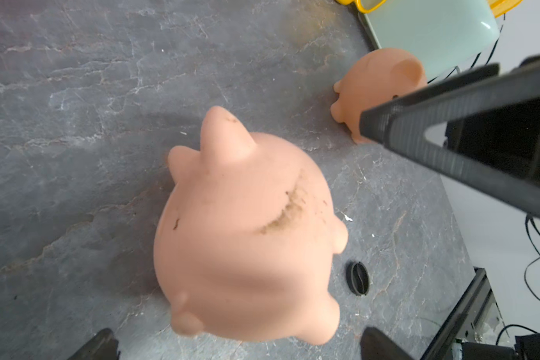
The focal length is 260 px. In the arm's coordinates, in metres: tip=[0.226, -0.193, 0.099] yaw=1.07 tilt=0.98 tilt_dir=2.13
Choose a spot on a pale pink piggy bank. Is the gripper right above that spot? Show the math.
Pale pink piggy bank: at (252, 232)
Going straight down, the gripper lands at: (192, 323)
Error right in the image ≈ 0.010 m
Error up in the image ≈ 0.035 m
Image right, in the arm's axes = (cos(yaw), sin(yaw)) = (cos(1.07), sin(1.07)) = (0.480, 0.877)
Image up, in the arm's axes = (-sin(yaw), cos(yaw)) = (-0.877, 0.480)
Move = error right × image right + error up × image up = 0.010 × (0.480, 0.877) + 0.035 × (-0.877, 0.480) = (-0.026, 0.026) m
New position = tip + move = (0.226, -0.193) + (-0.026, 0.026) = (0.200, -0.167) m
Distance to move = √((-0.026)² + 0.026²) = 0.037 m
Lined up (within 0.02 m)? 0.037 ≥ 0.02, so no
